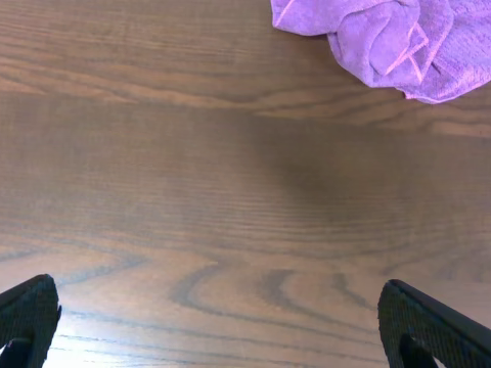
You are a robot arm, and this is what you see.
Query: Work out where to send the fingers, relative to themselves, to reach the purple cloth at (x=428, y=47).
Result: 25.7 centimetres to the right, then 5.5 centimetres up, then 36.2 centimetres forward
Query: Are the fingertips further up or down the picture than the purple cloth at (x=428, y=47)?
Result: down
